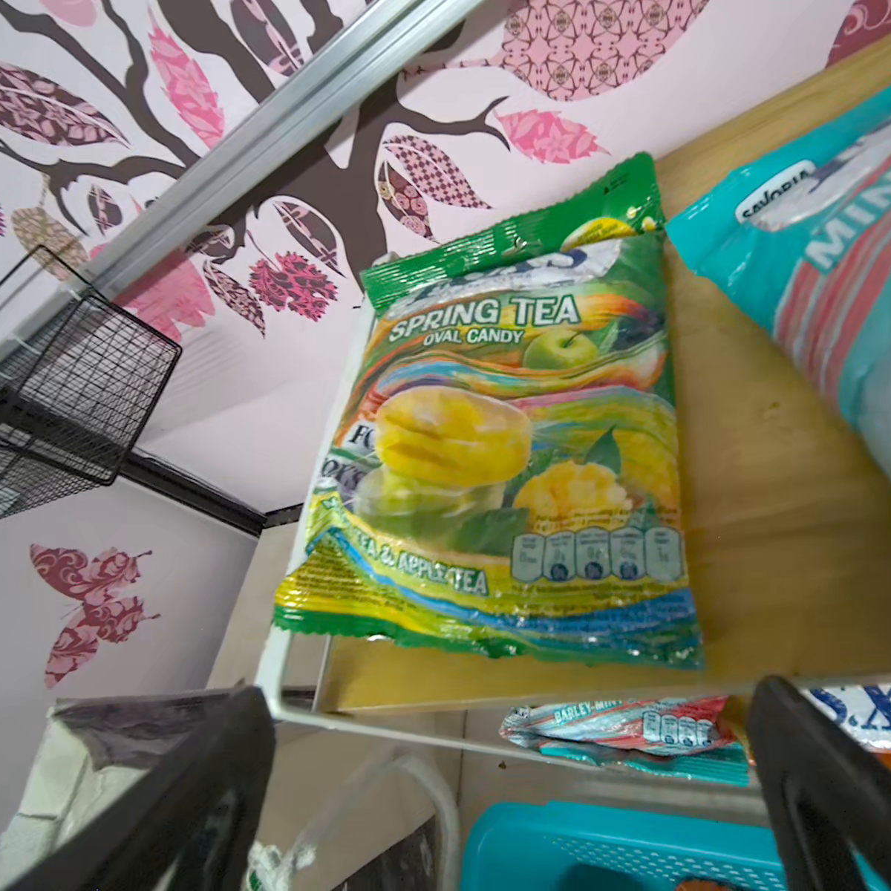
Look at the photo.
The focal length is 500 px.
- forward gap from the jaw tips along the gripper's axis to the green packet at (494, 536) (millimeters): 43
